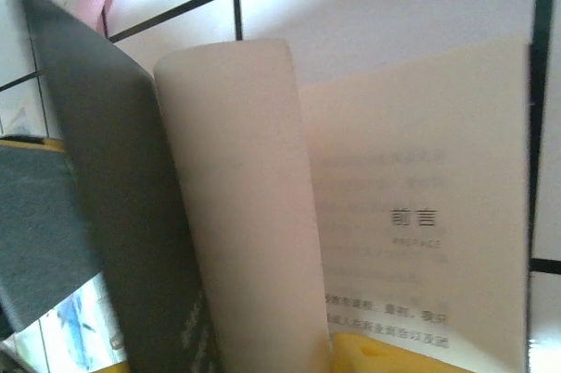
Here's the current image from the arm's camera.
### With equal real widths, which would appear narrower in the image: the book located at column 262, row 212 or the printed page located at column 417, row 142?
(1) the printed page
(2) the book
1

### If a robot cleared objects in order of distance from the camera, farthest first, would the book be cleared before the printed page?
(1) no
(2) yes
1

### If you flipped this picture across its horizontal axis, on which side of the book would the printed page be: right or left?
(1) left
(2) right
2

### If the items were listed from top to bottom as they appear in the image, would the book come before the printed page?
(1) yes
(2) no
2

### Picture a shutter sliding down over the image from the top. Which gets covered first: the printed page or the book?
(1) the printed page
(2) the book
1

